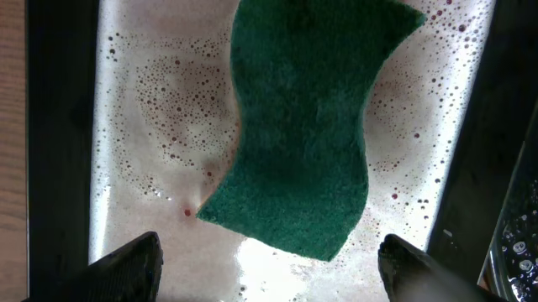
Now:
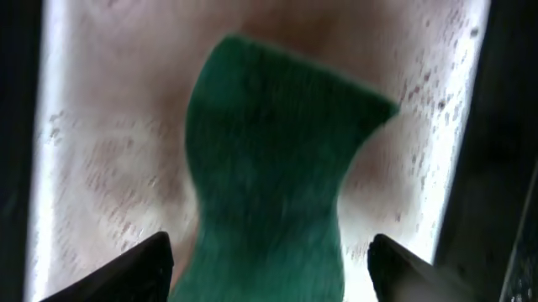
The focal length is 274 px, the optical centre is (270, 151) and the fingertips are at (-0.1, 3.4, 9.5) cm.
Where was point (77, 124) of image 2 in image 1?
[131, 44]
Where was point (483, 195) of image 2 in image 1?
[497, 108]
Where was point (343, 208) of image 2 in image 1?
[367, 124]
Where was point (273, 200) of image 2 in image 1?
[309, 101]
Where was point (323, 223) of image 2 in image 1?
[352, 128]
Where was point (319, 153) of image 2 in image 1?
[350, 60]
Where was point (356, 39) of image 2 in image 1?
out of view
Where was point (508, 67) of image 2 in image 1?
out of view
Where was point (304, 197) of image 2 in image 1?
[336, 101]
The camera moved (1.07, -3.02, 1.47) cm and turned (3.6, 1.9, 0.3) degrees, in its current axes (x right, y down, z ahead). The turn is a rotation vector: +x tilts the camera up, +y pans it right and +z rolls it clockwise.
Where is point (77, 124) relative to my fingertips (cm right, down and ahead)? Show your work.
Same point in image 1: (131, 44)
Lens distortion: small
Corrected for the turn = (131, 44) rotated by (-3.6, -1.9, -0.3) degrees = (122, 62)
Parallax in y = 62 - 124 = -62 px
Pixels from centre = 62 - 151 = -89 px
Depth = (focal length * move down - pixels from centre * move ahead) / parallax = (274 * (-3.02) - (-89) * 1.47) / (-62) = (-827.48 - (-130.83)) / (-62) = -696.65 / (-62) = 11.2 cm
Right of the camera = (x - centre x) * depth / focal length = (77 - 270) * 11.2 / 274 = -7.9 cm
Down from the camera = (y - centre y) * depth / focal length = (124 - 151) * 11.2 / 274 = -1.1 cm
Offset = (right, down, depth) - fingertips = (-7.9, -1.1, 11.2) - (-0.1, 3.4, 9.5) = (-7.8, -4.5, 1.7) cm
Between the fingers? no
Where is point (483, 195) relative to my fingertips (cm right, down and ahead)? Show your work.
Same point in image 1: (497, 108)
Lens distortion: small
Corrected for the turn = (497, 108) rotated by (-3.6, -1.9, -0.3) degrees = (480, 125)
Parallax in y = 125 - 195 = -70 px
Pixels from centre = 125 - 151 = -26 px
Depth = (focal length * move down - pixels from centre * move ahead) / parallax = (274 * (-3.02) - (-26) * 1.47) / (-70) = (-827.48 - (-38.22)) / (-70) = -789.26 / (-70) = 11.3 cm
Right of the camera = (x - centre x) * depth / focal length = (483 - 270) * 11.3 / 274 = 8.8 cm
Down from the camera = (y - centre y) * depth / focal length = (195 - 151) * 11.3 / 274 = 1.8 cm
Offset = (right, down, depth) - fingertips = (8.8, 1.8, 11.3) - (-0.1, 3.4, 9.5) = (8.9, -1.6, 1.8) cm
Between the fingers? no
